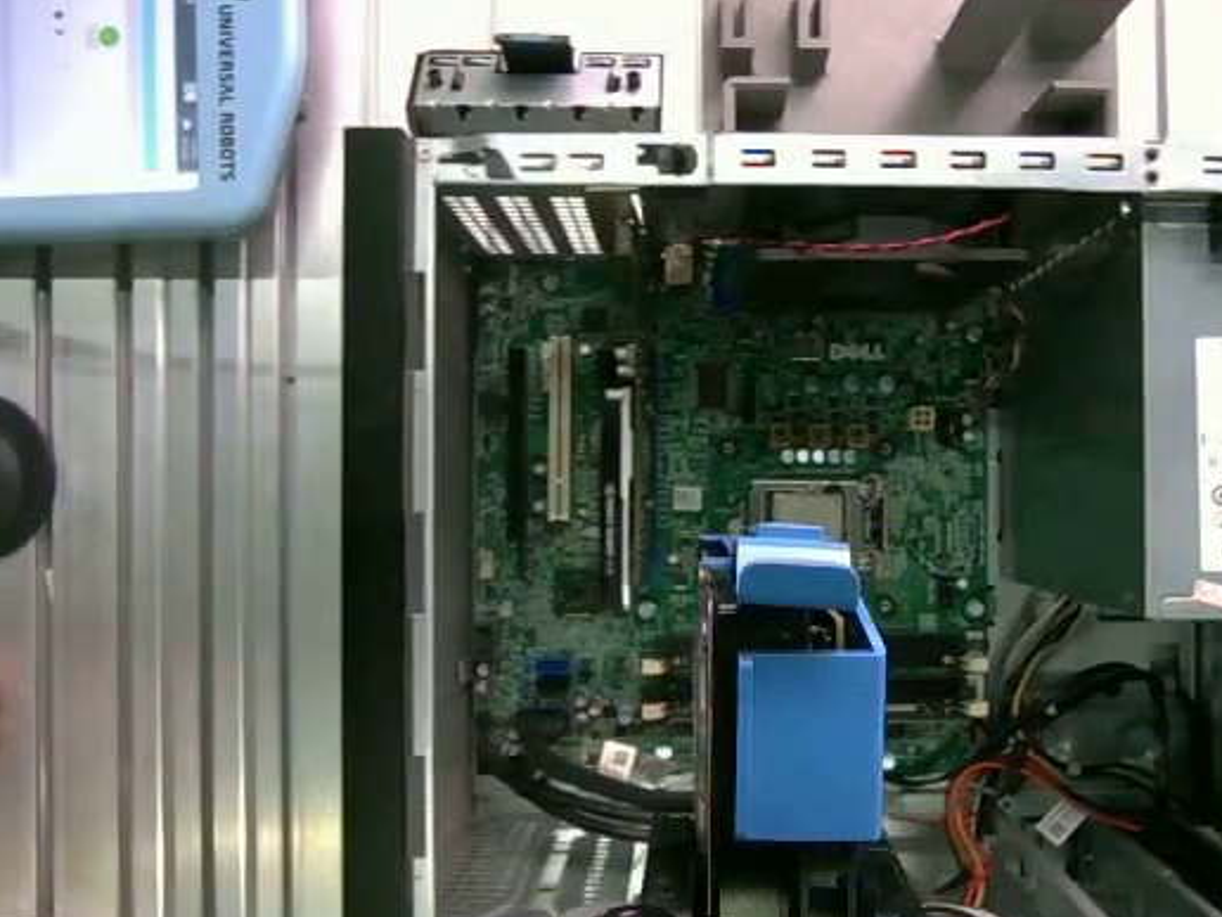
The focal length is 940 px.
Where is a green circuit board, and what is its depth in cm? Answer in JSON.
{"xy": [815, 425], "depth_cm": 44.1}
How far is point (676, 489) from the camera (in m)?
0.44
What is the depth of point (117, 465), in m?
0.46
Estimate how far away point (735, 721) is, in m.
0.13
